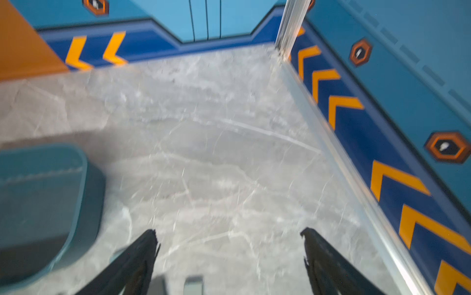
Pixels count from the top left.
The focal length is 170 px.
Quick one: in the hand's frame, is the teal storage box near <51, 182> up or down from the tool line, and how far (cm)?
down by 8.9
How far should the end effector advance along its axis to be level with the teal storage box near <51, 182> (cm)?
15.4
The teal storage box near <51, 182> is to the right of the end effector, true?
no
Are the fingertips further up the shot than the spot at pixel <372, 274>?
yes
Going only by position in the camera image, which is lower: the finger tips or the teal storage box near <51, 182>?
the finger tips
